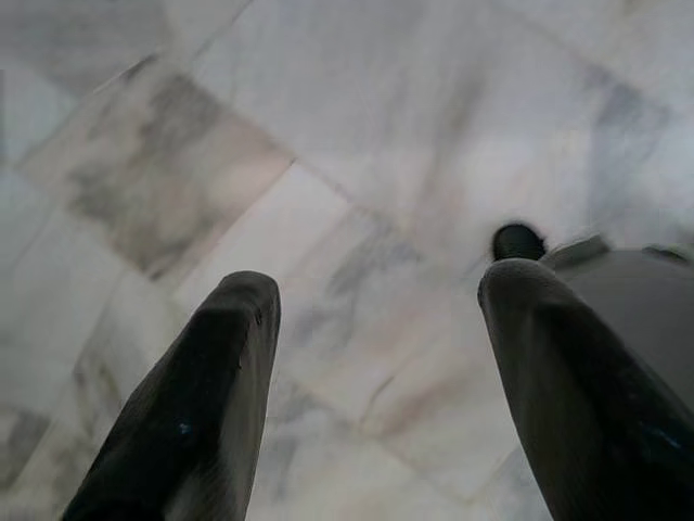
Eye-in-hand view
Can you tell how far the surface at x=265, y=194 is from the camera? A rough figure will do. 0.66 meters
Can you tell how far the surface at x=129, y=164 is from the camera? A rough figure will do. 0.70 meters
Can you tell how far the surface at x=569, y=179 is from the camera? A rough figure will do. 0.59 meters
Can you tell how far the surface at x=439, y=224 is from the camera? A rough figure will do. 0.62 meters
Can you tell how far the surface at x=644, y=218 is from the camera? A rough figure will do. 0.58 meters
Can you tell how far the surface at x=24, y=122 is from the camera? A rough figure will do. 0.76 meters
